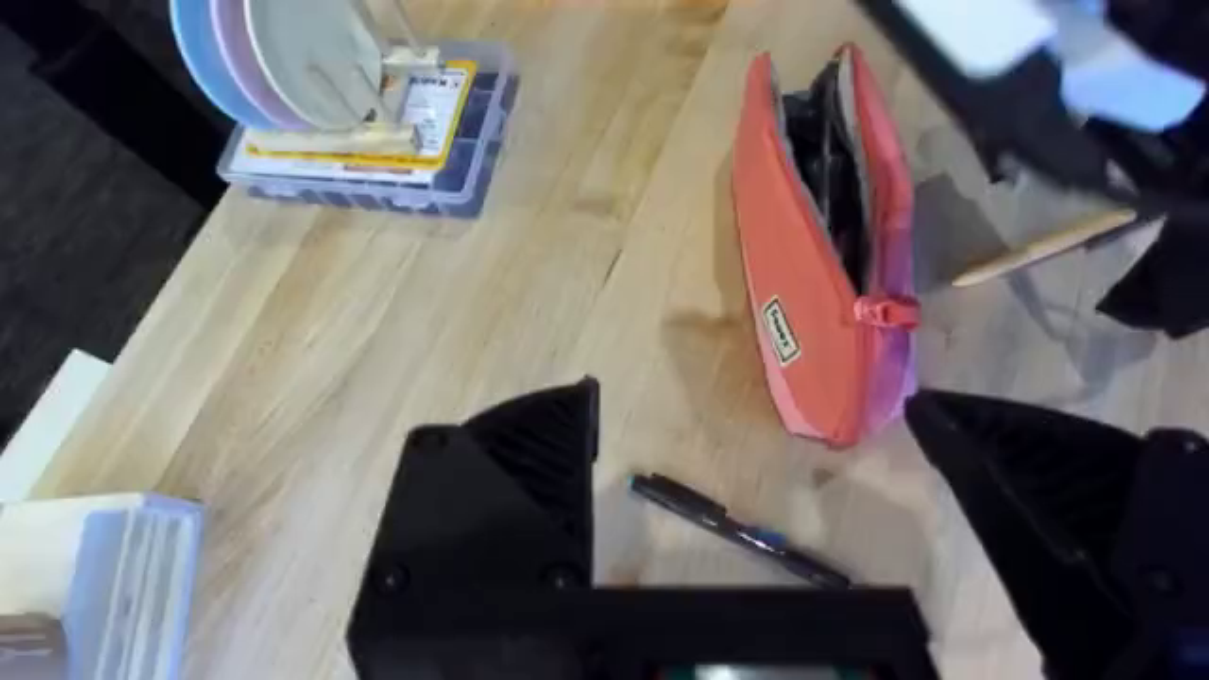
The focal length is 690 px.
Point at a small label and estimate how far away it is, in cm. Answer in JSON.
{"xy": [783, 339], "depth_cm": 38.5}
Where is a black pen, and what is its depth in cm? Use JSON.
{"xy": [662, 490], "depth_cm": 39.4}
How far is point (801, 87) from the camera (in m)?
0.49
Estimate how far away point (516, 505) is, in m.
0.13
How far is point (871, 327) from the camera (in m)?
0.32
